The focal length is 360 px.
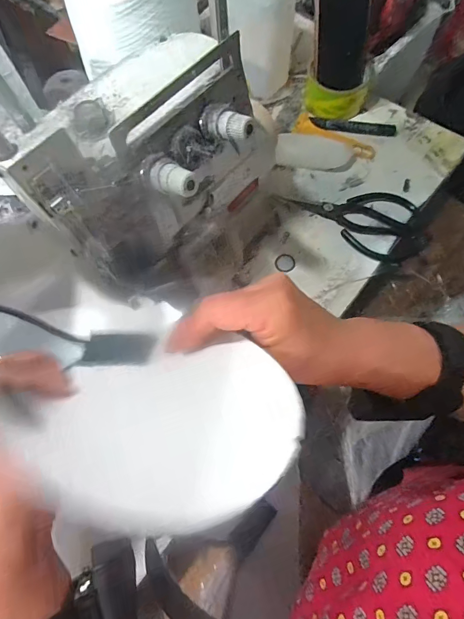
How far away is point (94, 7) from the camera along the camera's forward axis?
0.445 meters

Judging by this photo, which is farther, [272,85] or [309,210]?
[272,85]

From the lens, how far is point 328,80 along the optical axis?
1.713ft

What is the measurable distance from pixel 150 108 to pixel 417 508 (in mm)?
326

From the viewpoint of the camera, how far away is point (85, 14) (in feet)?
1.500

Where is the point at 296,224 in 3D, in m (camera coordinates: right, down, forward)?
(0.084, -0.110, 0.476)

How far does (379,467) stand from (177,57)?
0.458 metres

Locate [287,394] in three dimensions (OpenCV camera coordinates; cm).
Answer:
(3.0, 4.7, 20.0)

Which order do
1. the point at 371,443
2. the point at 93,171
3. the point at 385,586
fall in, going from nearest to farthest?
the point at 385,586, the point at 93,171, the point at 371,443

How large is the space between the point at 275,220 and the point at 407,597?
1.280ft

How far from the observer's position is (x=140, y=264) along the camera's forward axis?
12.66 inches

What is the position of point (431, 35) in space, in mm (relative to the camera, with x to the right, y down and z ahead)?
(312, -428, 568)

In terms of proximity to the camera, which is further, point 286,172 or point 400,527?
point 286,172

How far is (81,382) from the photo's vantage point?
10.21 inches

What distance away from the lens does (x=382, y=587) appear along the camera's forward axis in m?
0.219

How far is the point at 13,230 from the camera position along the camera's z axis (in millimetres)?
255

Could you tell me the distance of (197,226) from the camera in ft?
1.152

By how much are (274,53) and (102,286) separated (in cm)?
41.3

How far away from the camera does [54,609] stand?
0.230 m

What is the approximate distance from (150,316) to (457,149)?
479 mm

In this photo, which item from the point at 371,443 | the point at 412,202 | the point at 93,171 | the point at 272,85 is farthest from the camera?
the point at 272,85

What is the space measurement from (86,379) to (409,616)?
0.241 m
